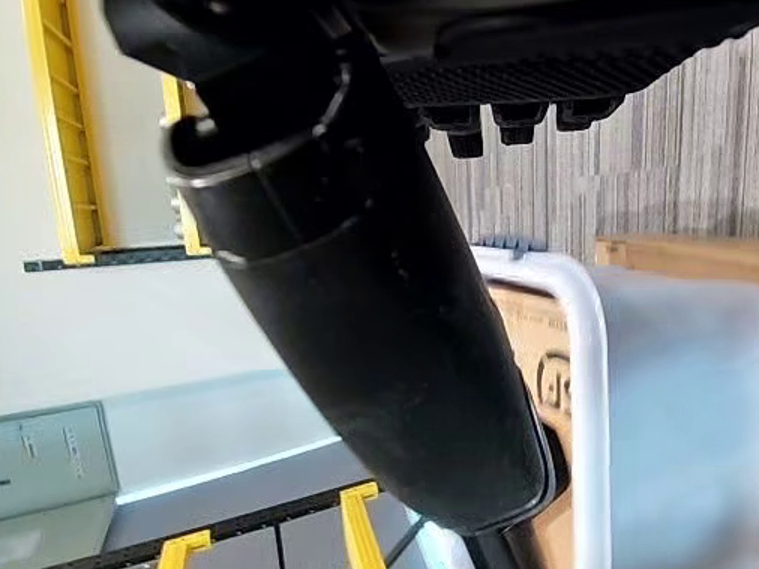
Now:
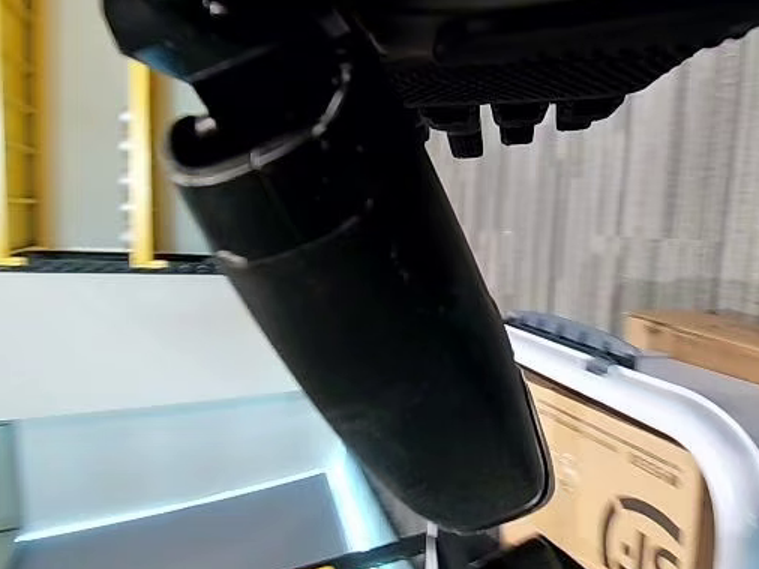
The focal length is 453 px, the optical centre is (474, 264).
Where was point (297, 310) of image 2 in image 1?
on the gripper
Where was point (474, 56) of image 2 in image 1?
on the gripper
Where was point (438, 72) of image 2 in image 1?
on the gripper
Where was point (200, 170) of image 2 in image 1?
on the gripper
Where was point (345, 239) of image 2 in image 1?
on the gripper
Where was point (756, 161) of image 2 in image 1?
[698, 89]
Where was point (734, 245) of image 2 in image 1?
[686, 168]
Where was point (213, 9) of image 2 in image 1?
on the gripper
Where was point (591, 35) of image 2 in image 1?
on the gripper
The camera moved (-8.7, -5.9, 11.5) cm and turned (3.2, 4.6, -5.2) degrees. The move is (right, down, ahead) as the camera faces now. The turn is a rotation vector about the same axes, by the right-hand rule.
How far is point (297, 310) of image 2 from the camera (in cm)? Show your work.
Match in image 1: it moves with the camera, so can't triangulate
Depth ≈ 6.6 cm
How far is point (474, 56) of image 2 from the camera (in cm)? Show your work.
Match in image 1: it moves with the camera, so can't triangulate
Depth ≈ 6.9 cm
